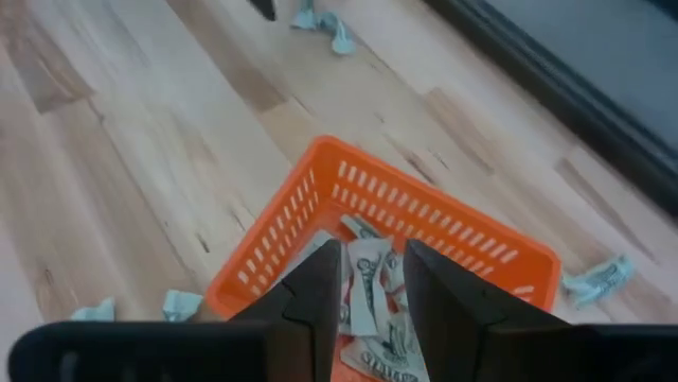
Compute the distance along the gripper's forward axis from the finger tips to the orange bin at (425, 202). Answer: About 91 mm.
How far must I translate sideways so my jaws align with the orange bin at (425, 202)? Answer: 38 mm right.
